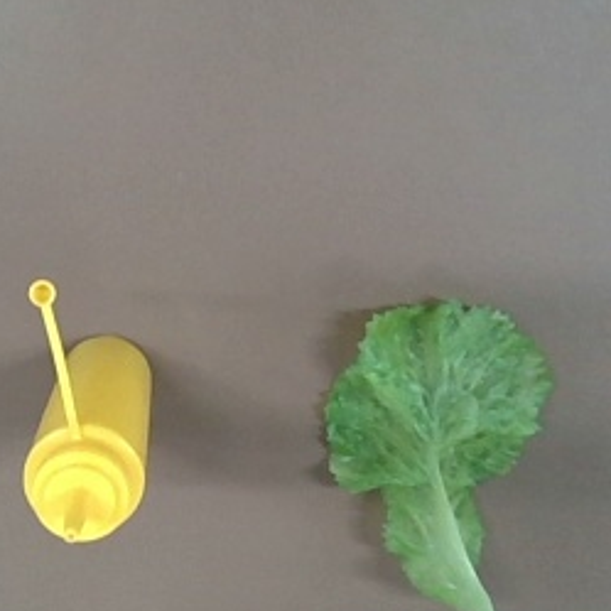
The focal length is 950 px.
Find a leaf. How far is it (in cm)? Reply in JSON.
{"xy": [438, 413], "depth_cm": 49.6}
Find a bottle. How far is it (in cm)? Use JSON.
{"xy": [89, 462], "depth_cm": 36.3}
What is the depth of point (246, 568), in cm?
53.5
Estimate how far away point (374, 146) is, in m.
0.48
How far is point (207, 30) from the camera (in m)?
0.47
